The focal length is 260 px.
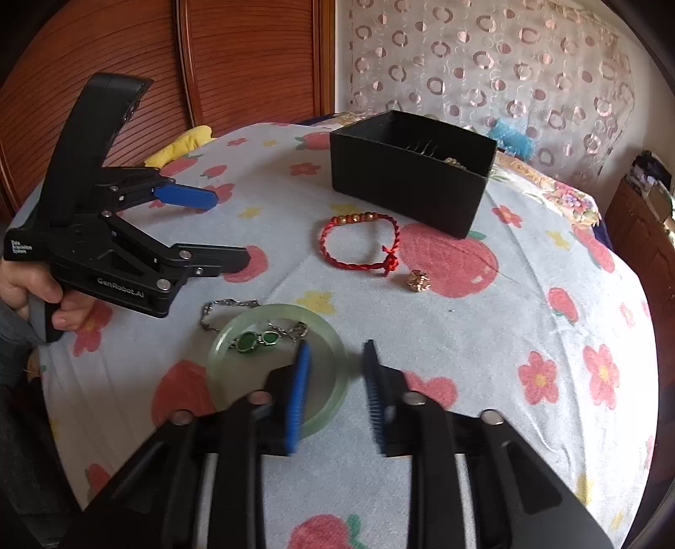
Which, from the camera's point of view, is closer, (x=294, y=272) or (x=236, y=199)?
(x=294, y=272)

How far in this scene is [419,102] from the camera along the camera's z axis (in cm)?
159.3

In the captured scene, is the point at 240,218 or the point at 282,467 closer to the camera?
the point at 282,467

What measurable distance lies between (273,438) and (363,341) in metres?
0.079

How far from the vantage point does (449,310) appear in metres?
0.146

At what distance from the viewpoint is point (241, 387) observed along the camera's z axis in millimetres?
118

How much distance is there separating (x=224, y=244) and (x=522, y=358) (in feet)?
0.721

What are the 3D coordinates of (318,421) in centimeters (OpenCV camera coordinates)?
(-0.8, 6.2, 10.6)

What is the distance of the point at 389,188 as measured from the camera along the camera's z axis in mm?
192

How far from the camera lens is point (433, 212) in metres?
0.184

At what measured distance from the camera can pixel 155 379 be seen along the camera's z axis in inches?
4.60

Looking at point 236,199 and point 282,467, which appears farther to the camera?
point 236,199

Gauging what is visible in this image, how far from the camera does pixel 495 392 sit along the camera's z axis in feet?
0.364

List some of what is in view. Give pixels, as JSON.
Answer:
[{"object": "jade bangle", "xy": [278, 367]}, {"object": "silver chain", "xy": [231, 303]}]

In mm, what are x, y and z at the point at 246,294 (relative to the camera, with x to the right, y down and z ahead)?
(-56, 6, 155)

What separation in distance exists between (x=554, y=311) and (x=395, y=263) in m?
0.129

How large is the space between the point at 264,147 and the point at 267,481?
0.364m

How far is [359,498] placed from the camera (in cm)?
8.4
